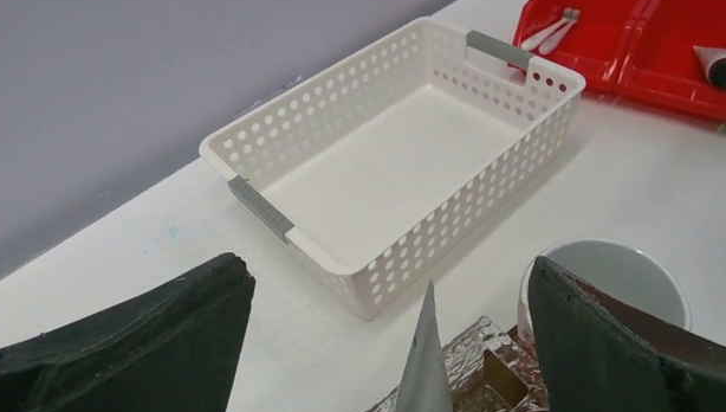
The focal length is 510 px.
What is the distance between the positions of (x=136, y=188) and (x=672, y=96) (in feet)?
1.863

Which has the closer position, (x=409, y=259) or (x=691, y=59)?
(x=409, y=259)

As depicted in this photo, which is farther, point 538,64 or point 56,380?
point 538,64

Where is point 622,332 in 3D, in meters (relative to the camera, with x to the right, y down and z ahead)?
(0.044, 0.022, 0.084)

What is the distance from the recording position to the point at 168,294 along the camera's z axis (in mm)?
111

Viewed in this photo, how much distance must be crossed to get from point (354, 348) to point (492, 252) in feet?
0.465

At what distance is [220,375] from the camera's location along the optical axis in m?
0.127

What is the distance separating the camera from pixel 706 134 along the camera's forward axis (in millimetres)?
491

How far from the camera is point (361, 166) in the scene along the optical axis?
0.527 metres

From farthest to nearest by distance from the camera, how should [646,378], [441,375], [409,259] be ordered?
[409,259]
[441,375]
[646,378]

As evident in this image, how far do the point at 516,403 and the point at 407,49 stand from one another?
0.419 metres

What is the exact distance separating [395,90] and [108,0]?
0.948ft

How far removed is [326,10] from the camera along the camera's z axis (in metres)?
0.630

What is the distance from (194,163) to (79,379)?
20.39 inches

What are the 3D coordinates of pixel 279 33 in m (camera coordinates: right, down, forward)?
(-0.095, -0.199, 0.602)

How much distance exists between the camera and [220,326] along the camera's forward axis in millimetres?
127

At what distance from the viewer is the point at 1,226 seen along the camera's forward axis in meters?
0.504

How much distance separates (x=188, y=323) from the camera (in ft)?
0.359

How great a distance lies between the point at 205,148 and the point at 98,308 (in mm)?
165

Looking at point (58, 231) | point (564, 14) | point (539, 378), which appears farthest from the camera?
point (564, 14)

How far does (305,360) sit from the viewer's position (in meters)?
0.392

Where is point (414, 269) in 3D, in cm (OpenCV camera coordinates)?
(4.2, 5.0, 40.6)
